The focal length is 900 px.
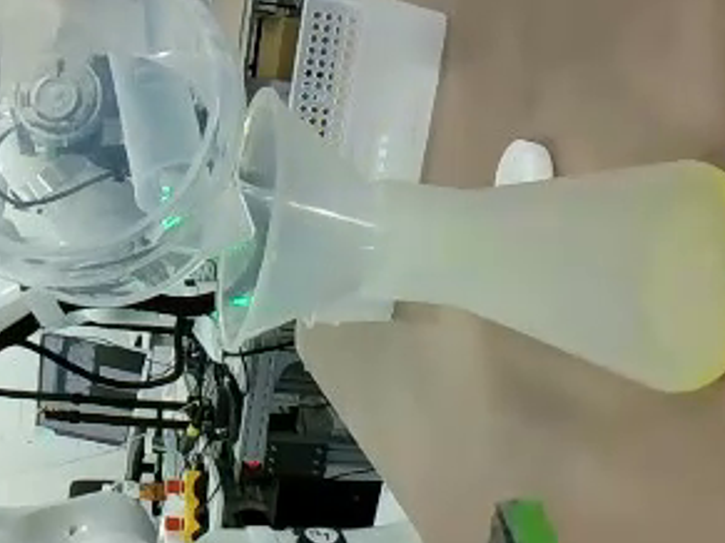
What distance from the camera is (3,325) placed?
0.842 m

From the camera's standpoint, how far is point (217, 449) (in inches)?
83.27

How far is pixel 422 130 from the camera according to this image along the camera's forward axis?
2.426ft

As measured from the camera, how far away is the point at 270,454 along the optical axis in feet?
6.697

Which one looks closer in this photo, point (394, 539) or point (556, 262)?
point (556, 262)

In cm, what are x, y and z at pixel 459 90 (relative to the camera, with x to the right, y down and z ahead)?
(7.8, -13.9, 68.9)

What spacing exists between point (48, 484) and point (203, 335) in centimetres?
263.5

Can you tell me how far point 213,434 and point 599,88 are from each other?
183.4 centimetres

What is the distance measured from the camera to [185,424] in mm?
2391

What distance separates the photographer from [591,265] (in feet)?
1.147

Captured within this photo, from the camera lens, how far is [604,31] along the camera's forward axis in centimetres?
50.3

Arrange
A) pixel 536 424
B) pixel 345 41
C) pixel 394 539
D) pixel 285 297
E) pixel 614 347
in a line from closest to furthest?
1. pixel 285 297
2. pixel 614 347
3. pixel 536 424
4. pixel 345 41
5. pixel 394 539

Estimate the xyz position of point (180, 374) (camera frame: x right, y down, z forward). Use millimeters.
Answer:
(-509, 293, 2489)

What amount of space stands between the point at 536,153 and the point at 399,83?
7.79 inches

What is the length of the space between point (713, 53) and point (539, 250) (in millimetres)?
156

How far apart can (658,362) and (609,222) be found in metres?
0.067

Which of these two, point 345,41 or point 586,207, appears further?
point 345,41

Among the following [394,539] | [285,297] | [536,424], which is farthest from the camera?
[394,539]

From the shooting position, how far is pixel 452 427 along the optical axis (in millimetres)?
649

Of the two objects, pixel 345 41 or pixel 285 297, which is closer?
pixel 285 297

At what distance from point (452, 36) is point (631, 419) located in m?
0.380

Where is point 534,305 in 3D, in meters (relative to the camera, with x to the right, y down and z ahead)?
(0.068, 0.013, 0.351)

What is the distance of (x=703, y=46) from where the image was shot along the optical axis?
415 mm
